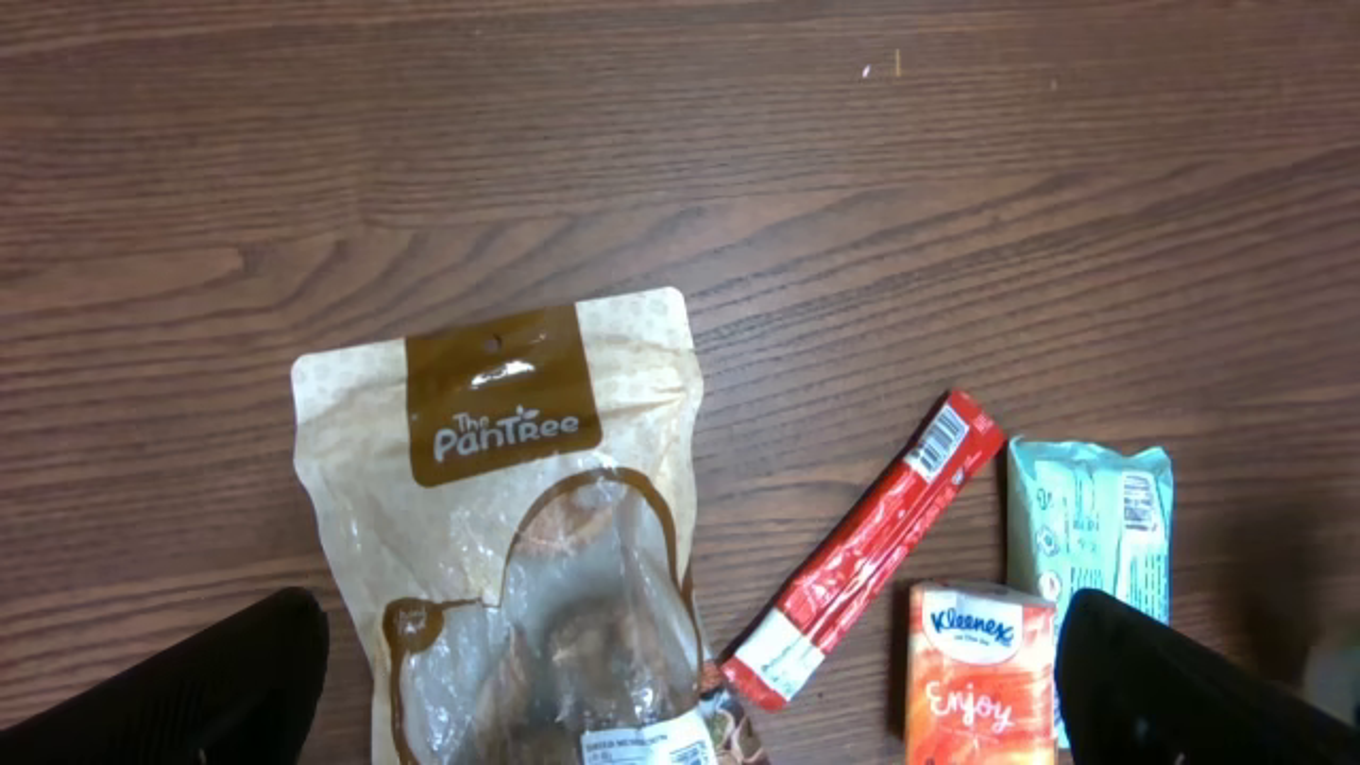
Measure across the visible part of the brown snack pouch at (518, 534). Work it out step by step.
True size ≈ 14.2 cm
Edge pixels: (323, 543), (694, 526)
Size in the image = √((694 − 323)² + (543 − 526)²) = 371 px
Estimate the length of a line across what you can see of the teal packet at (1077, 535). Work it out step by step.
True size ≈ 7.3 cm
Edge pixels: (1008, 535), (1169, 535)
Size in the image = 1169 − 1008 = 161 px
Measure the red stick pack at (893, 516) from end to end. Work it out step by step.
True size ≈ 15.6 cm
Edge pixels: (746, 693), (980, 412)
Size in the image = √((980 − 746)² + (693 − 412)²) = 366 px
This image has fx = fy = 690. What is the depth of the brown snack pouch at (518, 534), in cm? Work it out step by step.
Depth = focal length × true size / size in the image = 690 × 14.2 / 371 = 26.4 cm
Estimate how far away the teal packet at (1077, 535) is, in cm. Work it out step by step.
Depth = focal length × true size / size in the image = 690 × 7.3 / 161 = 31.3 cm
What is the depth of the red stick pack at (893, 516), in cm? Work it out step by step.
Depth = focal length × true size / size in the image = 690 × 15.6 / 366 = 29.4 cm
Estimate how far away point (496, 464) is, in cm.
25.2
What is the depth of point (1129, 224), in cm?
33.3
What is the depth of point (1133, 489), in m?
0.302
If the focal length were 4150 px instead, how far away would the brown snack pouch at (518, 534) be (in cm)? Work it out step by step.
Depth = focal length × true size / size in the image = 4150 × 14.2 / 371 = 158.8 cm
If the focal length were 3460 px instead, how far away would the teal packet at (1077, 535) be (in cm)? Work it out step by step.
Depth = focal length × true size / size in the image = 3460 × 7.3 / 161 = 156.9 cm
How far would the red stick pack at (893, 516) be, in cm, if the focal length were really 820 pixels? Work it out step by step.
Depth = focal length × true size / size in the image = 820 × 15.6 / 366 = 35.0 cm
